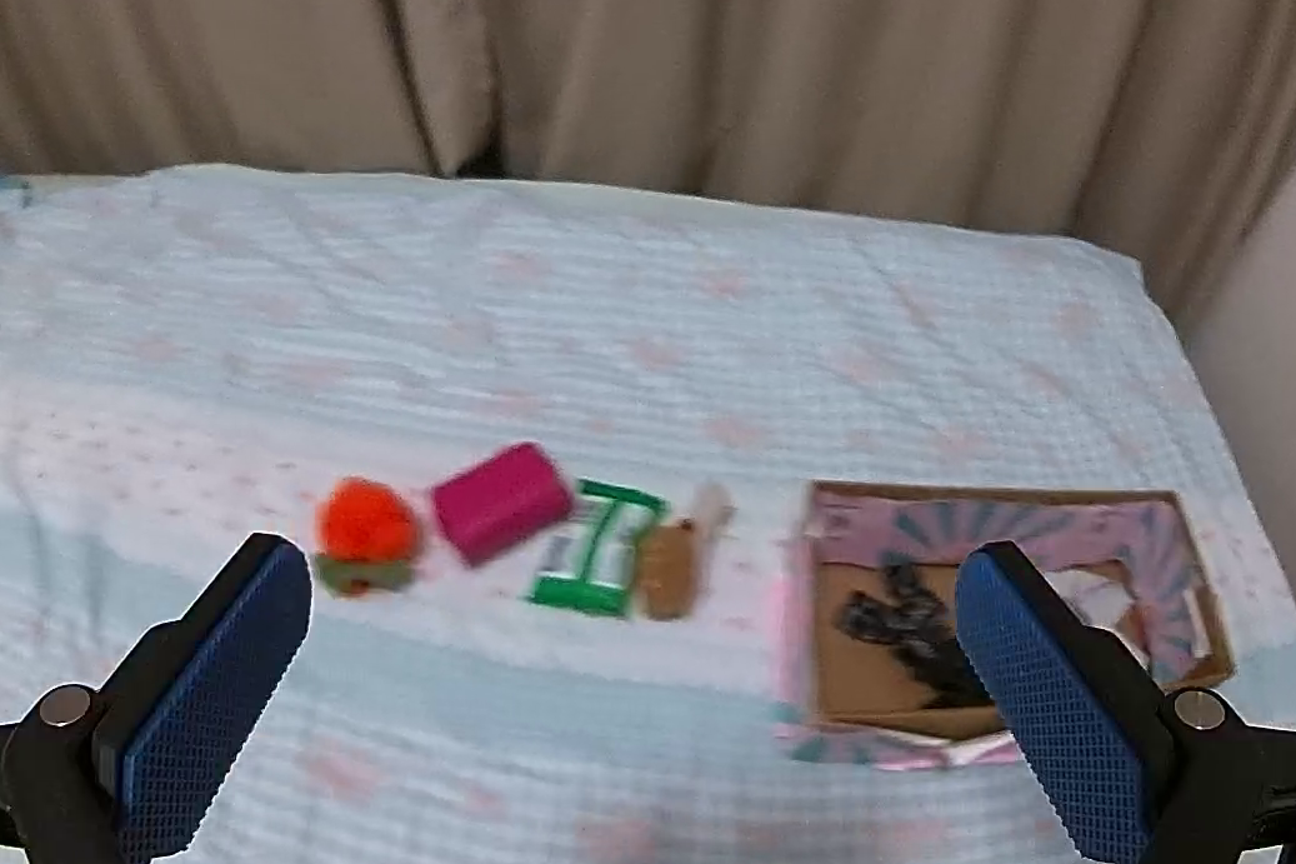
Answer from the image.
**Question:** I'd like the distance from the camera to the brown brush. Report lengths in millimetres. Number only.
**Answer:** 545

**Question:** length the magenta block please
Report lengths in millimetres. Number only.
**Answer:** 106

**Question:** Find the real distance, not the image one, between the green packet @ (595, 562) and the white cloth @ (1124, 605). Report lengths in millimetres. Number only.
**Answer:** 435

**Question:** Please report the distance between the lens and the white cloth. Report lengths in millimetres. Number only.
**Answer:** 512

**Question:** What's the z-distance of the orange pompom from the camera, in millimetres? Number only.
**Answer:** 530

